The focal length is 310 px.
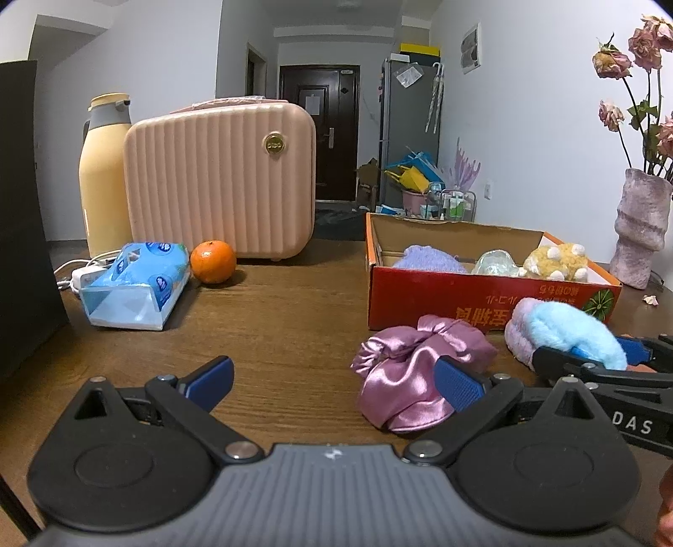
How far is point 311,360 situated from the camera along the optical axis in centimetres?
27.3

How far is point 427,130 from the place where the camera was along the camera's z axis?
265.9cm

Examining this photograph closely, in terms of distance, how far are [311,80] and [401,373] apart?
4.840 m

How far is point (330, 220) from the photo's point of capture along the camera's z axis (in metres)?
1.260

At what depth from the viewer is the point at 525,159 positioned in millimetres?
1237

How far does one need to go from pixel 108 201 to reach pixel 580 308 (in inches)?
28.32

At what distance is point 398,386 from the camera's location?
0.193m

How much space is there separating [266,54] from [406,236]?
163.30 inches

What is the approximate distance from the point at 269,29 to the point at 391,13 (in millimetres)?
1634

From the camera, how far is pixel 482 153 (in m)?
1.749

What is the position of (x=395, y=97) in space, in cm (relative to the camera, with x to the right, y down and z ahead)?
(56.2, -170.8, 254.2)

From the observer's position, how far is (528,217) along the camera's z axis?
1.260 m

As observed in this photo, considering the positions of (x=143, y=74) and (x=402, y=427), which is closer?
(x=402, y=427)

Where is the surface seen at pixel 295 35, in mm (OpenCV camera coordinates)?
(-555, -3496, 3462)

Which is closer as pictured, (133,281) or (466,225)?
(133,281)

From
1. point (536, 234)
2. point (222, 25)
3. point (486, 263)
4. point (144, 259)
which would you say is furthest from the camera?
point (222, 25)

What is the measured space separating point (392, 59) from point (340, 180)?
2.383m

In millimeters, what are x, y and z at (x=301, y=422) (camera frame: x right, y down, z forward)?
(-24, 100, 208)

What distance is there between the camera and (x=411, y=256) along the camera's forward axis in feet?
1.316

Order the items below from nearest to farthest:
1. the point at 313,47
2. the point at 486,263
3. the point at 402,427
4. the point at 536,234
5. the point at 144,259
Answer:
1. the point at 402,427
2. the point at 144,259
3. the point at 486,263
4. the point at 536,234
5. the point at 313,47

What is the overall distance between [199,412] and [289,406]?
16.0 centimetres

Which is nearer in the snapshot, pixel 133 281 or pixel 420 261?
pixel 133 281

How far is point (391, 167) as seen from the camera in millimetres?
2697
